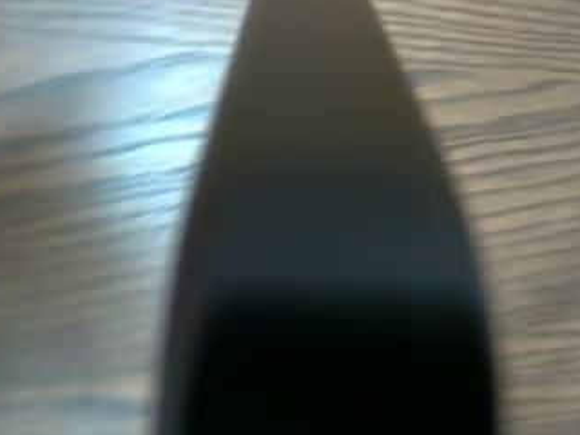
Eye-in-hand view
(1) So is the surface at (19, 263) further from the camera than 40cm, would you say? True or false?
Solution: false
(2) quick q: the surface at (57, 414) under 30cm from the cam? True or false?
Solution: true
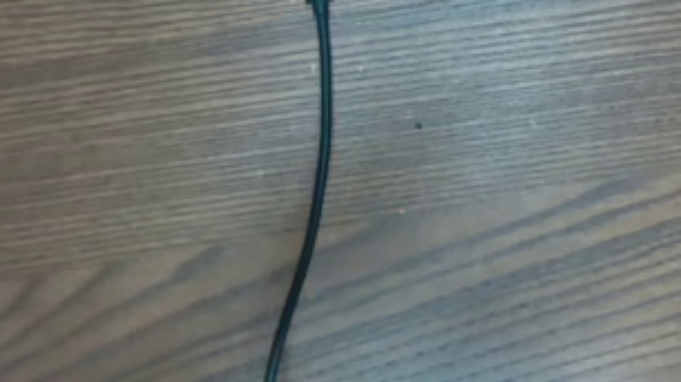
(3) So is the surface at (440, 215) further from the camera than 60cm, would you say? True or false?
Solution: false
(4) quick q: the surface at (309, 184) under 80cm from the cam? True or false?
Solution: true
